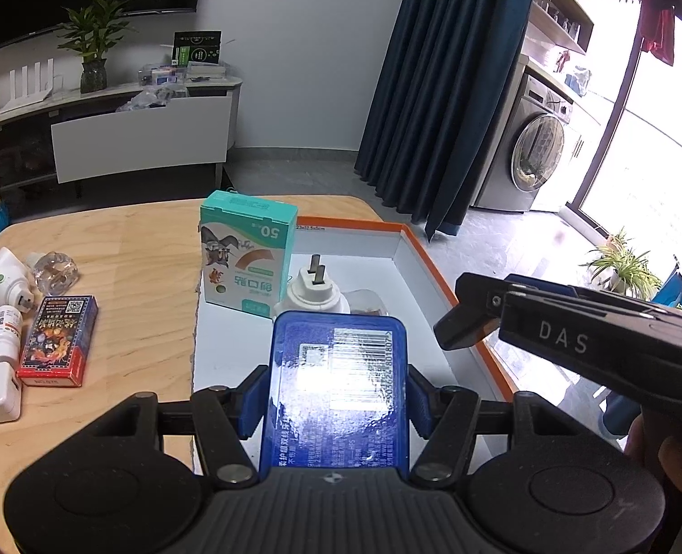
Q1. Pick the farther one: point (424, 70) or point (447, 526).
A1. point (424, 70)

Q2. Range to point (244, 258) in metres? No need to be exact. Just the number.
A2. 0.25

Q3. in the picture how much farther away point (526, 154) is than point (52, 265)
Give it in metres. No need to be exact. Just the number.
A3. 1.30

Q4. What depth would a depth sensor at the camera report for point (123, 44) in metres? No need to be exact. Just the number.
A4. 0.92

Q5. In this picture, how far from the camera is point (284, 181) in metres? No need to be exact. Just the number.
A5. 1.47

